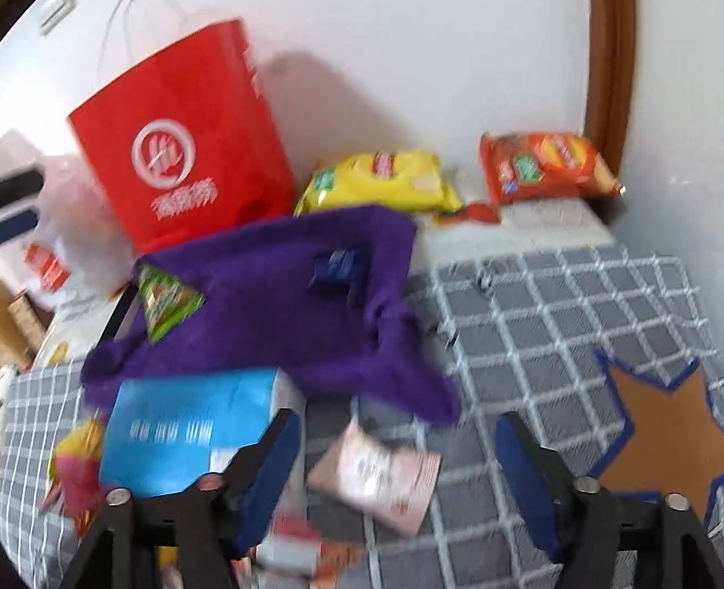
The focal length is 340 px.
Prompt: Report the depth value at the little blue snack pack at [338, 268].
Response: It's about 12.3 in away.

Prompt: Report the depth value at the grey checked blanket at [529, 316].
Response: It's about 10.1 in away.

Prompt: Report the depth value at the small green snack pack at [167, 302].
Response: It's about 12.9 in away.

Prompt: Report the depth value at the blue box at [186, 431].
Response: It's about 7.1 in away.

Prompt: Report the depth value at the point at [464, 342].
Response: It's about 9.9 in away.

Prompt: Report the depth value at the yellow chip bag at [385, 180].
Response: It's about 15.2 in away.

